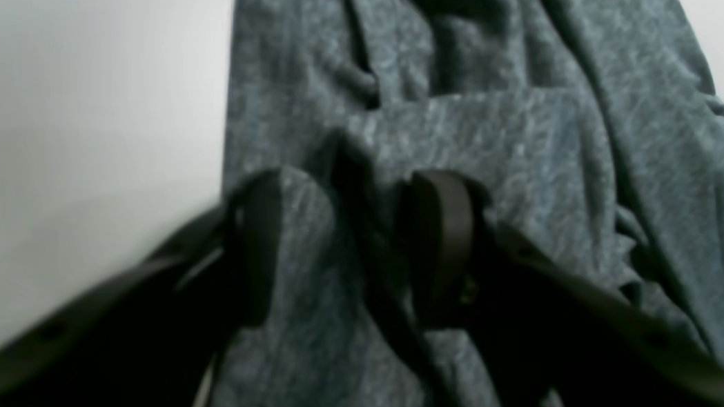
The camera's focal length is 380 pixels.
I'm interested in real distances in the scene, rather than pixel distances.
Tell me the distance between pixel x=101, y=226 and pixel x=228, y=32.
Answer:
roughly 6.6 centimetres
Where along the depth axis is pixel x=38, y=67, counting from the camera?
Answer:
Its depth is about 9.0 centimetres.
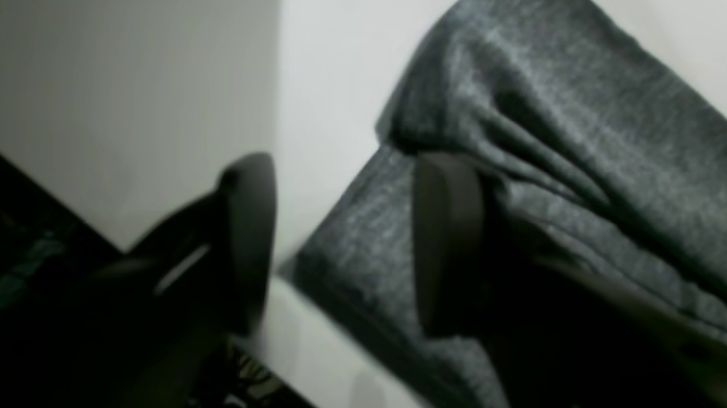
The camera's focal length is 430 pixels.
Tell me the distance between pixel x=246, y=404 and pixel x=724, y=199.
Answer:
roughly 23.8 centimetres
Where along the depth axis is pixel x=61, y=60, counting from the camera?
Answer:
Its depth is about 16.6 centimetres.
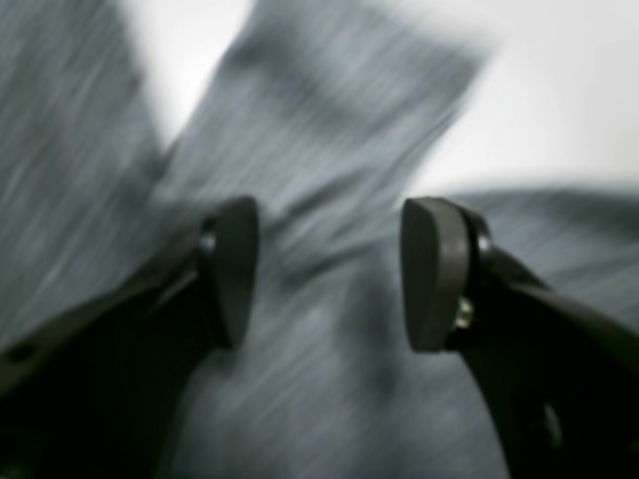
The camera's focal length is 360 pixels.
Tell me the distance between pixel x=253, y=92 and pixel x=164, y=272.
Answer:
roughly 11.0 centimetres
Where along the depth axis is pixel x=38, y=234, counting from the camera?
Answer:
Its depth is about 15.3 centimetres.
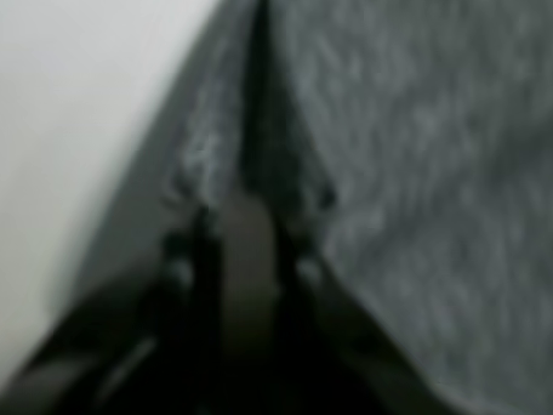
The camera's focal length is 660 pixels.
Tell me the distance between pixel x=529, y=376 and pixel x=5, y=339.
Answer:
roughly 11.9 centimetres
Where along the depth axis is pixel x=383, y=66, counting from the camera?
Answer:
Its depth is about 15.7 centimetres.
